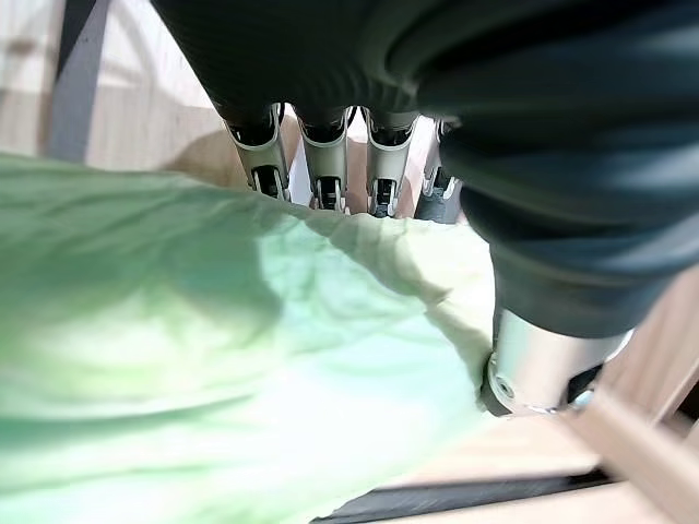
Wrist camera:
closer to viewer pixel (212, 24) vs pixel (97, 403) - Pixel (212, 24).
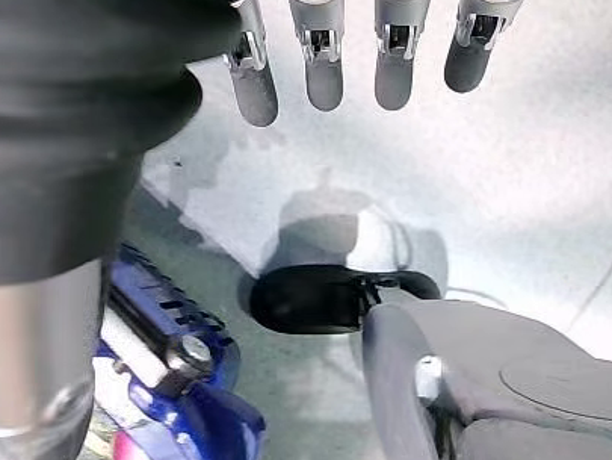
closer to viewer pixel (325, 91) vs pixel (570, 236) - Pixel (325, 91).
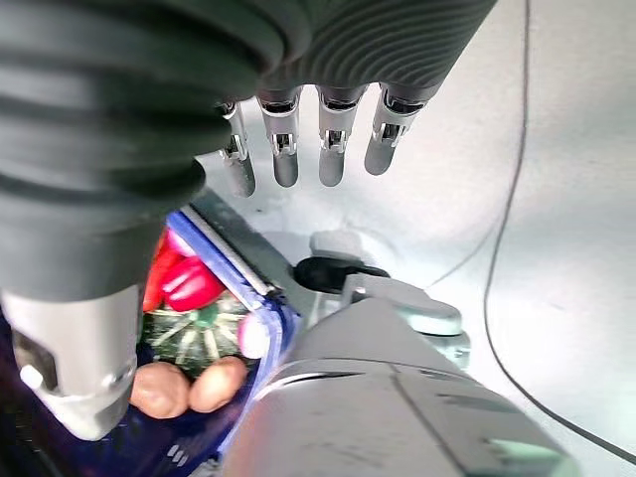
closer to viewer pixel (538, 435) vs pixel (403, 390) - Pixel (538, 435).
